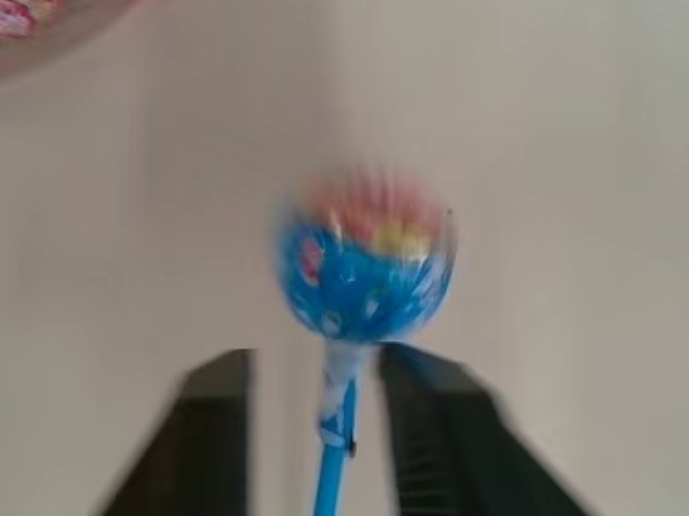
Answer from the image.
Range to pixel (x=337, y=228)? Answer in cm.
11.3
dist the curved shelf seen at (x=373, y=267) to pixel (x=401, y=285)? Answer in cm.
not in this picture
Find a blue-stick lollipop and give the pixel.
(x=361, y=278)
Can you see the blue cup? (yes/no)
no
